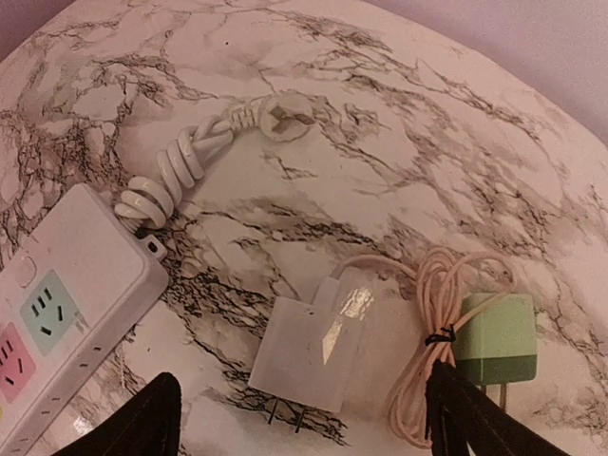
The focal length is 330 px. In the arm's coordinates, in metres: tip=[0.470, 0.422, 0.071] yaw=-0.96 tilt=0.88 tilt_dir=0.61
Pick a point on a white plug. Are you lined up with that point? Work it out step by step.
White plug: at (309, 347)
Spot straight below the gripper: (299, 385)
Offset right in the image ≈ 0.004 m
Offset up in the image ≈ 0.017 m
Image right, in the arm's axes = (cos(yaw), sin(yaw)) = (cos(-0.96), sin(-0.96)) = (0.574, -0.819)
Image up, in the arm's axes = (-sin(yaw), cos(yaw)) = (0.819, 0.574)
Move = offset right × image right + offset up × image up = 0.004 × (0.574, -0.819) + 0.017 × (0.819, 0.574) = (0.016, 0.006) m
Target = tip + move = (0.470, 0.422) + (0.016, 0.006) = (0.486, 0.428) m
Distance to move = √(0.016² + 0.006²) = 0.017 m
Lined up (within 0.02 m)? 0.017 < 0.02, so yes
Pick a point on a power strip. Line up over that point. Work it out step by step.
Power strip: at (81, 280)
Spot straight below the gripper: (299, 385)
Offset right in the image ≈ -0.106 m
Offset up in the image ≈ 0.042 m
Image right, in the arm's axes = (cos(yaw), sin(yaw)) = (cos(-0.96), sin(-0.96)) = (0.574, -0.819)
Image up, in the arm's axes = (-sin(yaw), cos(yaw)) = (0.819, 0.574)
Move = offset right × image right + offset up × image up = -0.106 × (0.574, -0.819) + 0.042 × (0.819, 0.574) = (-0.026, 0.111) m
Target = tip + move = (0.470, 0.422) + (-0.026, 0.111) = (0.444, 0.533) m
Distance to move = √((-0.026)² + 0.111²) = 0.114 m
Already lined up (within 0.02 m)? 0.114 ≥ 0.02, so no
